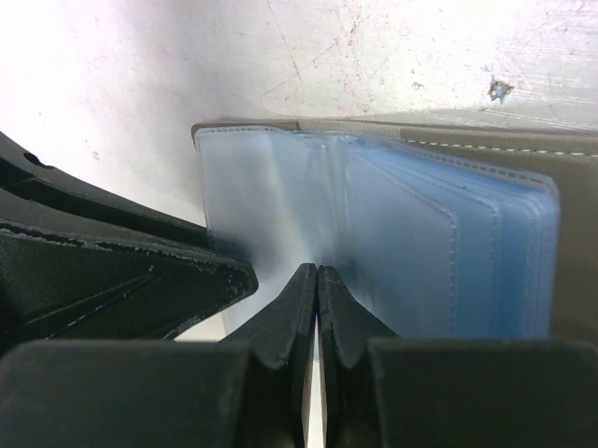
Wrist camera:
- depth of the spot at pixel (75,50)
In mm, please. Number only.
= 233
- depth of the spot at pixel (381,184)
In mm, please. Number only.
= 113
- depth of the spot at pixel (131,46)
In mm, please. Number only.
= 190
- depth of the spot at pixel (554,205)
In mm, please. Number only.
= 86
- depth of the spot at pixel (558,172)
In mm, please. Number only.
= 85
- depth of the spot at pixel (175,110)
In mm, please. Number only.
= 186
